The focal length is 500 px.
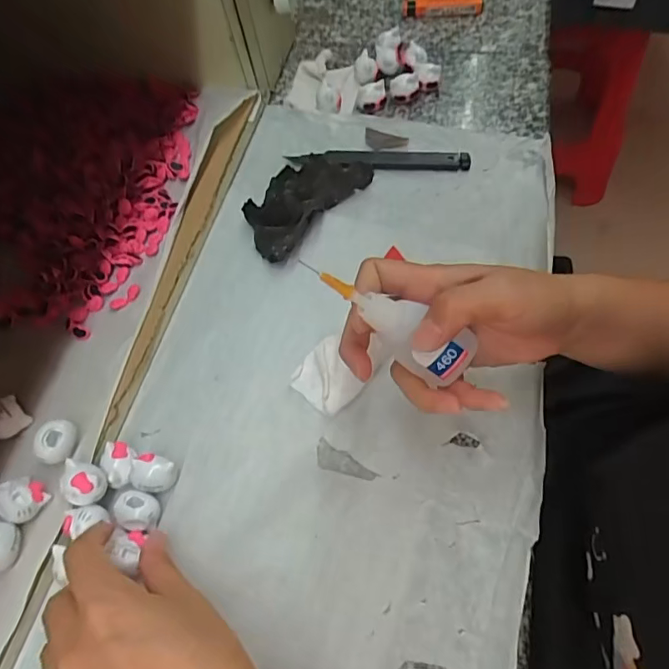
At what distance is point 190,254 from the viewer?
373 mm

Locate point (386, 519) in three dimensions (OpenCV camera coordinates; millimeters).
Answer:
(30, 104, 282)

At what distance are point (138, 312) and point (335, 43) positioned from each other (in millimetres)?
345

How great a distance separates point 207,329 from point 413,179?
20.0 centimetres

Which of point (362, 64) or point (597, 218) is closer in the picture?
point (362, 64)

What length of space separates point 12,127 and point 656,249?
74.83 inches

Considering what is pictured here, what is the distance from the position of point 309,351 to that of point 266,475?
0.08m

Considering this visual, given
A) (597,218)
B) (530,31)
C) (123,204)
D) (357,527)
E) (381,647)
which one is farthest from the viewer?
(597,218)

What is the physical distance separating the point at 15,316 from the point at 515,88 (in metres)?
0.45

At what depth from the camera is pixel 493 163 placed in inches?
15.80

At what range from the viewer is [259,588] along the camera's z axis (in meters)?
0.27

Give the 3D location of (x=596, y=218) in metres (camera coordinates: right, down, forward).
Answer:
(0.744, -0.328, 1.405)

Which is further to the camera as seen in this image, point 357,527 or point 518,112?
point 518,112

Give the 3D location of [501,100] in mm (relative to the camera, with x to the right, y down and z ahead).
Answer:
(147, -205, 437)

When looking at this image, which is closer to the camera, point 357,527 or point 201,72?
point 357,527

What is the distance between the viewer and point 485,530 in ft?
0.91

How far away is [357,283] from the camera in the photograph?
0.862ft

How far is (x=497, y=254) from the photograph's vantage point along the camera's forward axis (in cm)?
35.8

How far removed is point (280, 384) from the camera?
32.6 cm

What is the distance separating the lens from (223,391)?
0.33 m

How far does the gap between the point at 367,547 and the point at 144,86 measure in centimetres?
41.4

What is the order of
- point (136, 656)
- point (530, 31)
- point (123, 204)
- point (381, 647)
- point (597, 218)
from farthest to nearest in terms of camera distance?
point (597, 218)
point (530, 31)
point (123, 204)
point (381, 647)
point (136, 656)

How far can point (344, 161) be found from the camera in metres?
0.41
